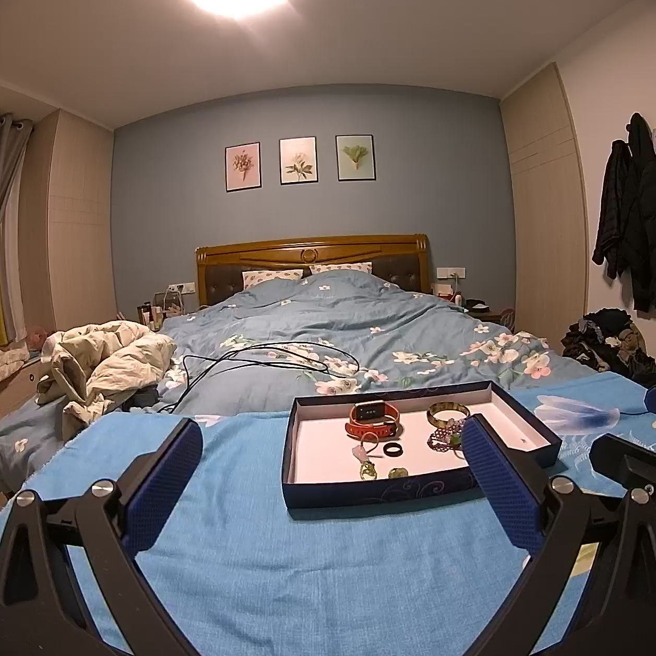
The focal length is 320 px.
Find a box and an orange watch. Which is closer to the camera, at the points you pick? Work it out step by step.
Box: at (325, 487), depth ≈ 26.1 cm
Orange watch: at (371, 414), depth ≈ 42.6 cm
Compare the depths: 26.1 < 42.6
Closer: box
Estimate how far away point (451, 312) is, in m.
1.367
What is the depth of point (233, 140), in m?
2.244
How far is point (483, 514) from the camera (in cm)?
23.2
